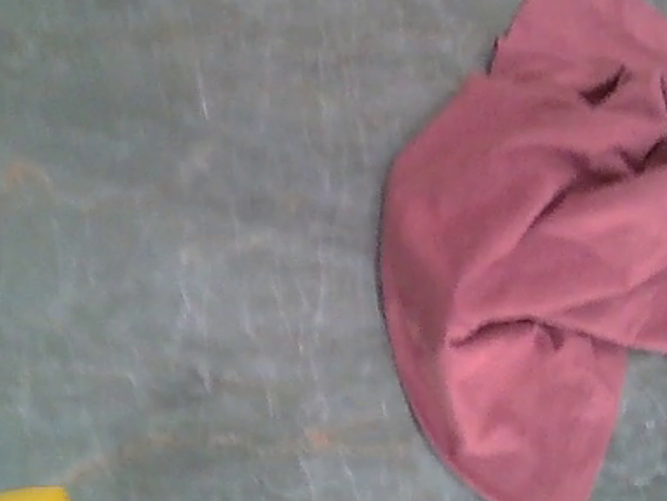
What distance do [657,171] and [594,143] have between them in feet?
0.108

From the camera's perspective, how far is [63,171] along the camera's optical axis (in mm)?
325

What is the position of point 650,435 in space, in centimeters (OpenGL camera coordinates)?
(17.2, -10.1, -35.6)

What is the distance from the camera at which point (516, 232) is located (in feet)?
1.030

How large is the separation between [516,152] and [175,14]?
0.183 meters

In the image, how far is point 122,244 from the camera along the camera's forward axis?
1.061ft

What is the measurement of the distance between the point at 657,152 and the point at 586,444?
157 mm

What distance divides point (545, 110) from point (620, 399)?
0.161 m

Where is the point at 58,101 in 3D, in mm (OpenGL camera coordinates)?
(-127, 69, -331)

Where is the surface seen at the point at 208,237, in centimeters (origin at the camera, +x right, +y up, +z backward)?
(-5.8, 0.6, -33.2)

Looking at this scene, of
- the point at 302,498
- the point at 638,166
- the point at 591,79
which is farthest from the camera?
the point at 591,79

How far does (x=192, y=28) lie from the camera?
0.351m

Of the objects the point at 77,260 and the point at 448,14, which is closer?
the point at 77,260

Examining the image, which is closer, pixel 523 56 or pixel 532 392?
pixel 532 392

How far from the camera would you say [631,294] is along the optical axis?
0.347 m

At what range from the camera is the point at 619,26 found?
405 millimetres

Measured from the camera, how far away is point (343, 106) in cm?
35.9

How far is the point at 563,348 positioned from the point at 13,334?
25.6 centimetres

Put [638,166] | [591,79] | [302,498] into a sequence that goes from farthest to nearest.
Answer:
[591,79] > [638,166] > [302,498]

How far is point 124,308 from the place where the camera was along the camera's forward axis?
0.318 m

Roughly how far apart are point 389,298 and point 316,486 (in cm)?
9.4

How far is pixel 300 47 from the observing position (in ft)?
1.181
